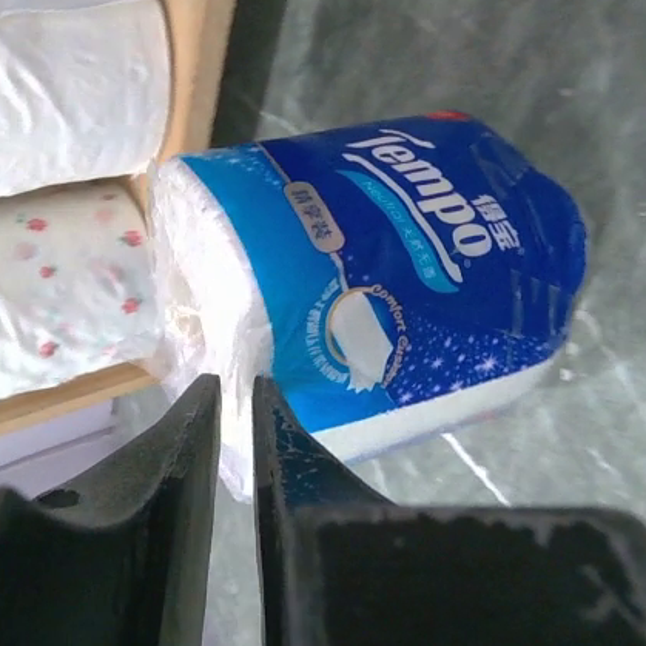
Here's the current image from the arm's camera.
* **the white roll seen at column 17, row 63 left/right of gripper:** left
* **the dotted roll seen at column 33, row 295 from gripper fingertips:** 19.2 cm
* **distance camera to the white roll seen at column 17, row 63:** 23.1 cm
